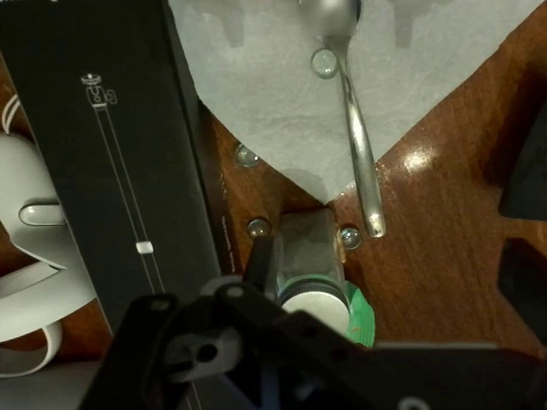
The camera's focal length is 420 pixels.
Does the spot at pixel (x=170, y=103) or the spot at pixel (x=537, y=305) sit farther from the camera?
spot at pixel (x=170, y=103)

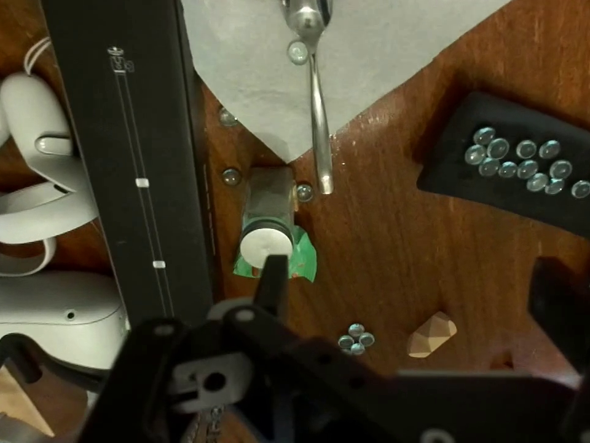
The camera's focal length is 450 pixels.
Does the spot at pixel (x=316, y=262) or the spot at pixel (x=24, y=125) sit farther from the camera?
spot at pixel (x=316, y=262)

